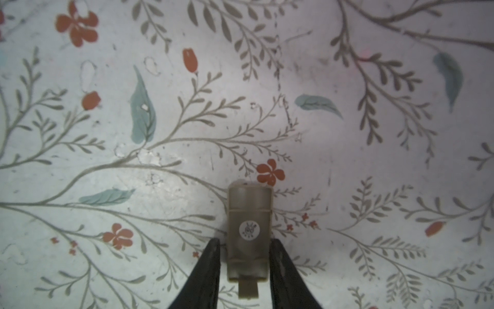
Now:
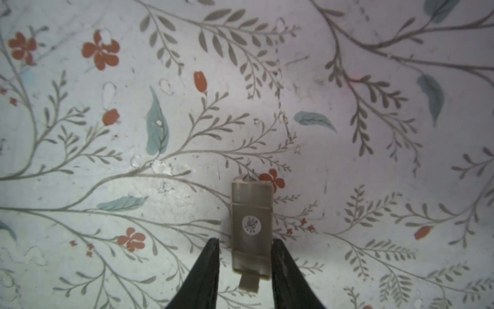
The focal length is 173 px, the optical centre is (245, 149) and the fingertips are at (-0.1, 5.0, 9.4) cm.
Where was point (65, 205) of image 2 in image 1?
[44, 199]
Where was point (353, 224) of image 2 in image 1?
[359, 220]
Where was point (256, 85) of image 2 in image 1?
[253, 64]
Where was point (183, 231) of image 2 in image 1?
[174, 227]
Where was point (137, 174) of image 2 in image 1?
[122, 165]
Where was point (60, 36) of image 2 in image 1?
[31, 7]
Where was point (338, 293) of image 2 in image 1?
[342, 293]
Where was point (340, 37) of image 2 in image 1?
[347, 9]
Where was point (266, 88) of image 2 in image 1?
[264, 68]
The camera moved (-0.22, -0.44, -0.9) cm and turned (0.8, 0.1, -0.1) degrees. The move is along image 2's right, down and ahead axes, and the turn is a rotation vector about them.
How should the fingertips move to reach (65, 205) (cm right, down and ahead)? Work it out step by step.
Match in image 1: (44, 199)
Lens distortion: small
Without the rotation = (44, 199) rotated by (-0.8, -0.1, 0.1) degrees = (42, 201)
Shift in x = 42 - 65 = -23 px
Pixels from centre = 42 - 245 = -203 px
Depth = (focal length · move right - pixels from centre · move ahead) / shift = (173 · (-0.22) - (-203) · (-0.9)) / (-23) = (-38.06 - 182.7) / (-23) = -220.76 / (-23) = 9.6 cm
Right of the camera ≈ -10.0 cm
Down from the camera ≈ 2.9 cm
From the fingertips = (right, down, depth) - fingertips = (-10.0, 2.9, 9.6) - (-0.1, 5.0, 9.4) = (-9.9, -2.1, 0.2) cm
Would the fingertips close on that exact spot? no
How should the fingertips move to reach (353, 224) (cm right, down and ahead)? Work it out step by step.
Match in image 1: (359, 220)
Lens distortion: small
Without the rotation = (359, 220) rotated by (-0.8, -0.1, 0.1) degrees = (359, 223)
Shift in x = 359 - 353 = 6 px, too small to triangulate
Depth by eye ≈ 10.6 cm
Right of the camera ≈ 6.7 cm
Down from the camera ≈ 4.3 cm
From the fingertips = (right, down, depth) - fingertips = (6.7, 4.3, 10.6) - (-0.1, 5.0, 9.4) = (6.8, -0.7, 1.2) cm
Would the fingertips close on that exact spot? no
